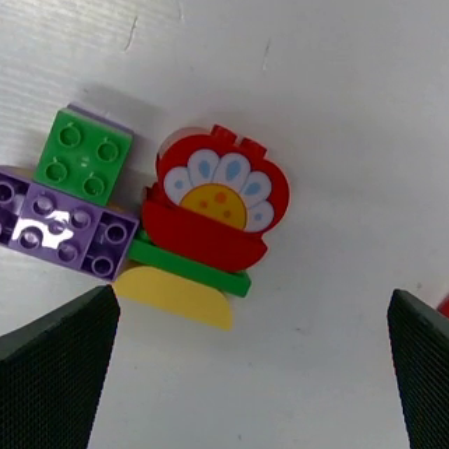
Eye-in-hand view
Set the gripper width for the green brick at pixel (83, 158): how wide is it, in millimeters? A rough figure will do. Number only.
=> 31
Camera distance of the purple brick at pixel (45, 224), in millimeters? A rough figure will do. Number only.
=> 232
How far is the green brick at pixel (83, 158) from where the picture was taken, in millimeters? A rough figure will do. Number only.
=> 228
